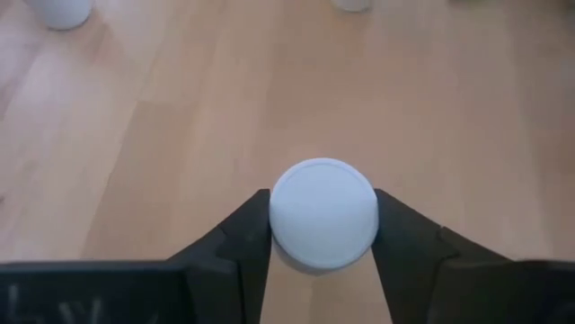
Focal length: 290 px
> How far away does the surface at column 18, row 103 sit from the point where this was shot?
215 mm
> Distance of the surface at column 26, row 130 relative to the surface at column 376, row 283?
261 mm
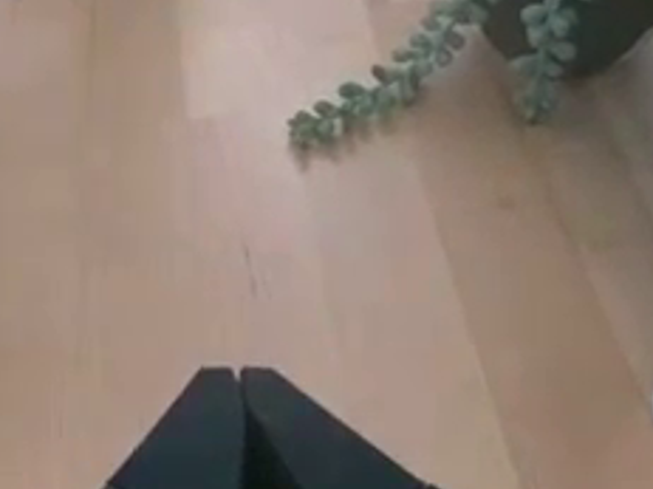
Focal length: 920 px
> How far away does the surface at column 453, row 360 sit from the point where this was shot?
329 mm
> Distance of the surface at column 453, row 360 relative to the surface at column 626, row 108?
162 mm
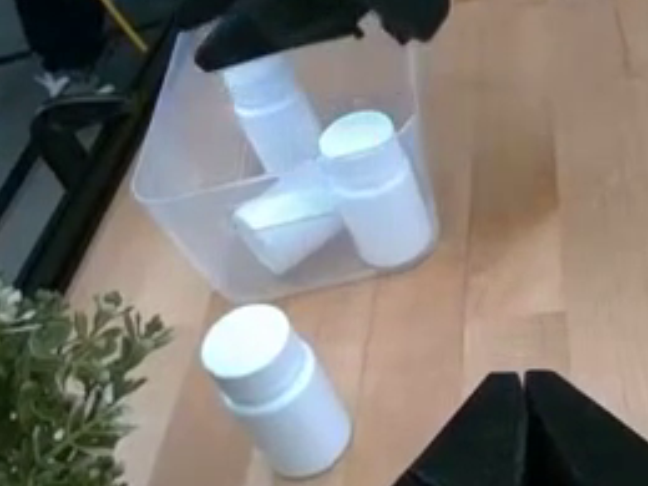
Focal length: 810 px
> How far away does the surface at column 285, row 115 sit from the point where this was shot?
455 mm
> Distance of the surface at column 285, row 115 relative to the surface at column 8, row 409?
284 mm
